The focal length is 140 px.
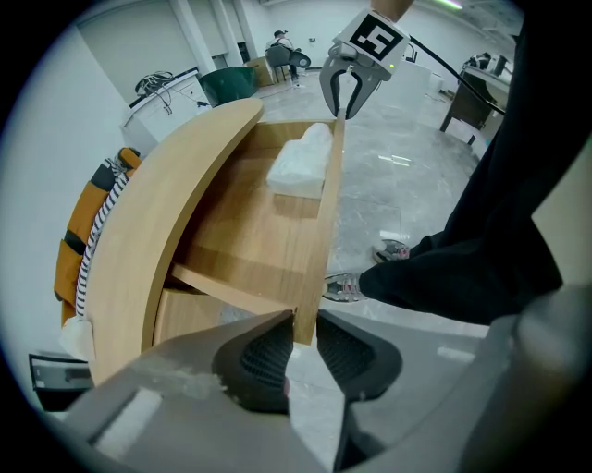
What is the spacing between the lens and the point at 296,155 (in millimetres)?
187

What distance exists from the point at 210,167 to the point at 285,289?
192mm

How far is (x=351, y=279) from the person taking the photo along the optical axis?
0.428 m

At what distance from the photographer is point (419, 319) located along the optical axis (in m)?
0.406

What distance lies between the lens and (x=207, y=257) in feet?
0.648

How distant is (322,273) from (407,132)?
1493 millimetres

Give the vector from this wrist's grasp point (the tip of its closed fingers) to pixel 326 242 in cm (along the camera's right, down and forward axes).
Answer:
(1.6, -5.1, 1.4)

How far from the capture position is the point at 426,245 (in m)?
0.358

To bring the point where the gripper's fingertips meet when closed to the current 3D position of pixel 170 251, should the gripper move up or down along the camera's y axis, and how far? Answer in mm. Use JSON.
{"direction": "up", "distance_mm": 40}

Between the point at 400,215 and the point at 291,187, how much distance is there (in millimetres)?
619

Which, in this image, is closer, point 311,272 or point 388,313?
point 311,272

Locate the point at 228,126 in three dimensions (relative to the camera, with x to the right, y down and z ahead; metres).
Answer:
(-0.138, -0.220, 0.205)

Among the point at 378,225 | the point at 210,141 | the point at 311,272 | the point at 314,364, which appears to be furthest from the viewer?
the point at 378,225

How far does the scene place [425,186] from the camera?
61.7 centimetres

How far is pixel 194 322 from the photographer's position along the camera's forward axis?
0.509 feet

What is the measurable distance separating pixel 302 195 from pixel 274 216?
0.053 meters

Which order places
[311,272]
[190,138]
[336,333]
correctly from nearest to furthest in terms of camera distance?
[336,333] < [311,272] < [190,138]

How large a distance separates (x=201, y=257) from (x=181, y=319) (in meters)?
0.099

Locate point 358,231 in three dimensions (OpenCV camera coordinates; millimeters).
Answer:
(250, -39, 569)

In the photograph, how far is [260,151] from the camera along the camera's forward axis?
0.283 metres

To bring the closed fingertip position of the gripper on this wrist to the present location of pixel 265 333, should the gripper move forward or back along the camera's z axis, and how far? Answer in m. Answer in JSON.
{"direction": "back", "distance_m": 0.043}

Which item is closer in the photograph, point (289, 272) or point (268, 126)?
point (289, 272)

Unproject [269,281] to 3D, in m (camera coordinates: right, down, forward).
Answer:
(-0.039, 0.053, 0.172)

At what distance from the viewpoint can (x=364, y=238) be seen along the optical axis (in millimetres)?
553

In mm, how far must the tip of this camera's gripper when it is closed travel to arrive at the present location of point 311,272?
26

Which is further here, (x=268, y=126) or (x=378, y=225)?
(x=378, y=225)

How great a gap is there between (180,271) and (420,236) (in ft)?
2.639
